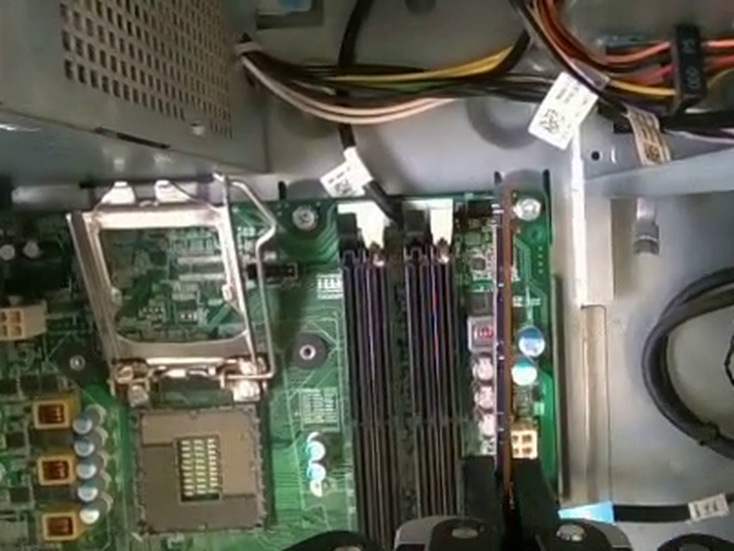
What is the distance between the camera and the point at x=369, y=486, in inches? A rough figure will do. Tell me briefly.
About 9 inches.
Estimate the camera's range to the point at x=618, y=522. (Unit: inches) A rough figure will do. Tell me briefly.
10 inches, roughly.
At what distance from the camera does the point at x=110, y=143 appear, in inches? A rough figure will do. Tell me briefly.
5 inches or so.
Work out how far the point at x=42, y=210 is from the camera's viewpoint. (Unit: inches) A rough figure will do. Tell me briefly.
Looks like 10 inches.
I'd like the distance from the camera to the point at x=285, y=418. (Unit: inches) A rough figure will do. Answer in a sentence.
It's roughly 10 inches from the lens.
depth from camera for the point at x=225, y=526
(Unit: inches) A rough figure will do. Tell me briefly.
10 inches.
